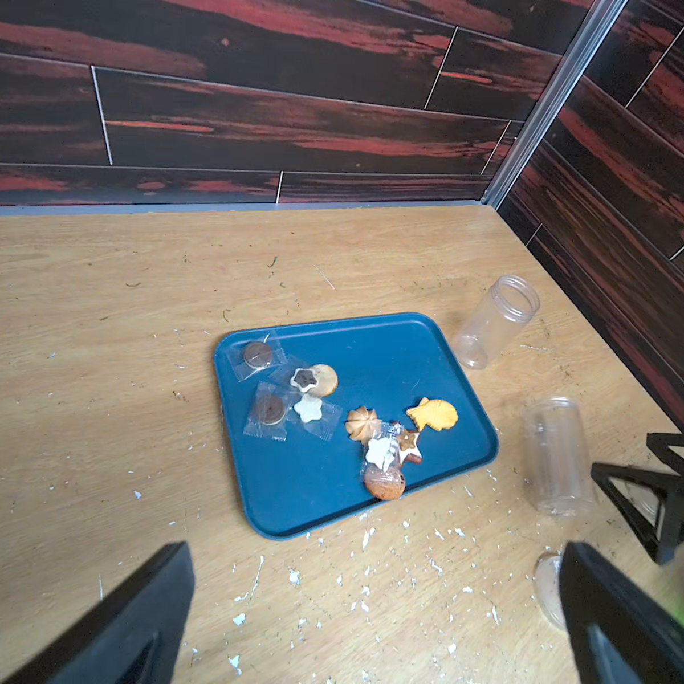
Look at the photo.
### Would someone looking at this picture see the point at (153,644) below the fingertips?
Yes

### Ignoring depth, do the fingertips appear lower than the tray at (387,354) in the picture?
Yes

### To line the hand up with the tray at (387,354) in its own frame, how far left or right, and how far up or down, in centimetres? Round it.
Right: 3 cm, down: 15 cm

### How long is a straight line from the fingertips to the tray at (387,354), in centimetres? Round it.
About 42 cm

